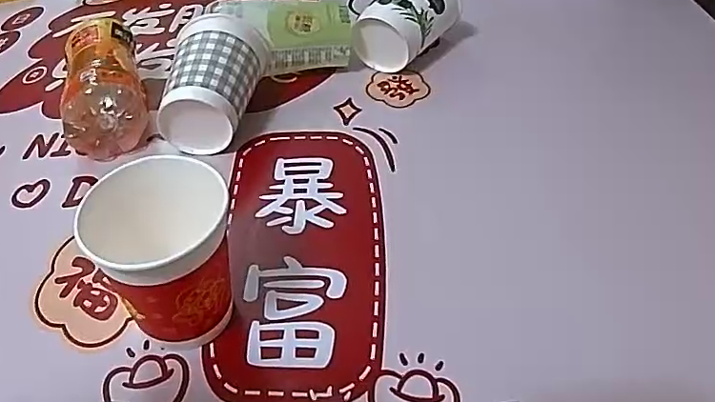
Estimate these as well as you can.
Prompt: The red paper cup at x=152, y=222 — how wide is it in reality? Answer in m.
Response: 0.063

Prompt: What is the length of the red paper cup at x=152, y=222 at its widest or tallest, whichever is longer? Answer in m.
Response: 0.089

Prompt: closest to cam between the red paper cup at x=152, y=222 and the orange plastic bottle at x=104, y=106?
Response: red paper cup

